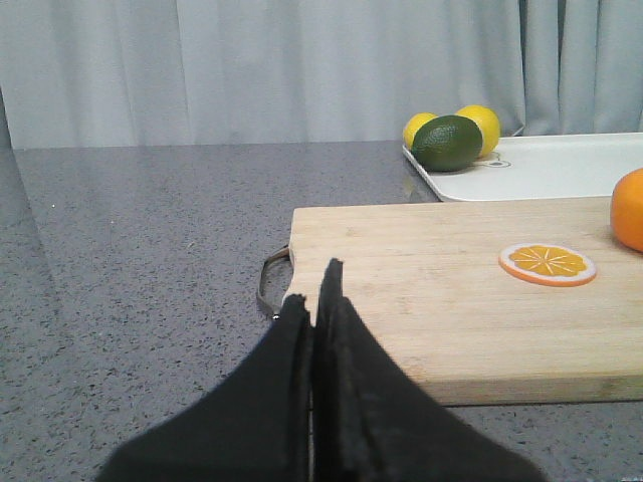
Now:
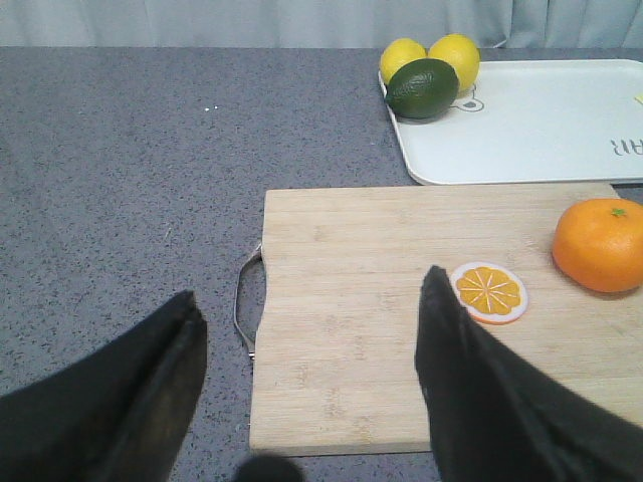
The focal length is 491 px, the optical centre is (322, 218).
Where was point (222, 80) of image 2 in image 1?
[253, 159]
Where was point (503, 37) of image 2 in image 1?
[520, 124]
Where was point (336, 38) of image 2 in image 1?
[359, 131]
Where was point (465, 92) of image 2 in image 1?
[490, 157]
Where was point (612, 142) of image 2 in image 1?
out of view
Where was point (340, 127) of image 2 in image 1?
[367, 179]
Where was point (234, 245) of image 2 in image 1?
[259, 251]
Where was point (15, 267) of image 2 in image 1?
[28, 269]
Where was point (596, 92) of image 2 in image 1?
[622, 152]
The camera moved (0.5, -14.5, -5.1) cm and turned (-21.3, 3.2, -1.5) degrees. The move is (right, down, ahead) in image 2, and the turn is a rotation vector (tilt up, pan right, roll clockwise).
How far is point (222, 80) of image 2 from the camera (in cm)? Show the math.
Match in image 1: (253, 159)
Lens distortion: small
Corrected for the turn = (253, 159) rotated by (21.3, -3.2, 1.5) degrees = (218, -49)
Shift in y = -49 - 80 = -129 px
Pixels from centre = -49 - 218 = -267 px
Depth = (focal length * move down - pixels from centre * move ahead) / shift = (491 * (-14.5) - (-267) * (-5.1)) / (-129) = (-7119.5 - 1361.7) / (-129) = -8481.2 / (-129) = 65.7 cm
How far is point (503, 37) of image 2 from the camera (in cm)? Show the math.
Match in image 1: (520, 124)
Lens distortion: small
Corrected for the turn = (520, 124) rotated by (21.3, -3.2, 1.5) degrees = (522, -79)
Shift in y = -79 - 37 = -116 px
Pixels from centre = -79 - 218 = -297 px
Depth = (focal length * move down - pixels from centre * move ahead) / shift = (491 * (-14.5) - (-297) * (-5.1)) / (-116) = (-7119.5 - 1514.7) / (-116) = -8634.2 / (-116) = 74.4 cm
